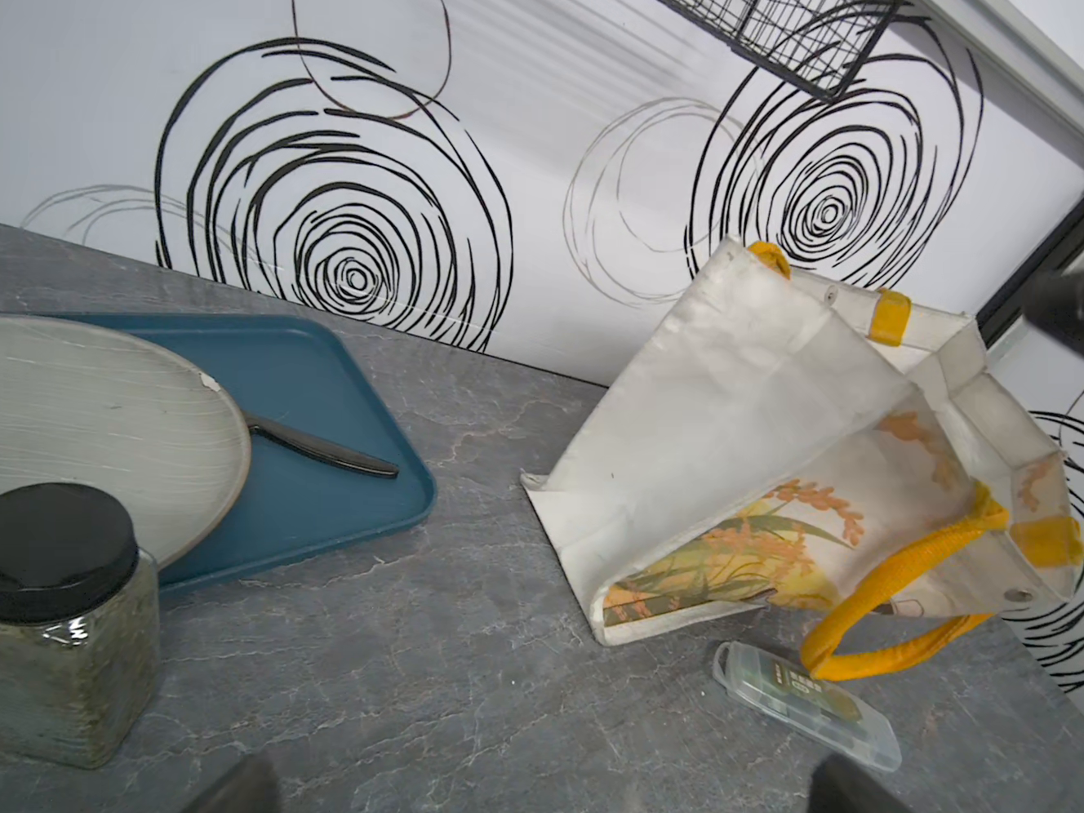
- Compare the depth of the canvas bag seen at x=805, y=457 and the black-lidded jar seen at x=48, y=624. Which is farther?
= canvas bag
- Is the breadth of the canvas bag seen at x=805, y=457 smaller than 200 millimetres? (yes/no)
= no
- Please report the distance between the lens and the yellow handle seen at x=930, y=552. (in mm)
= 299
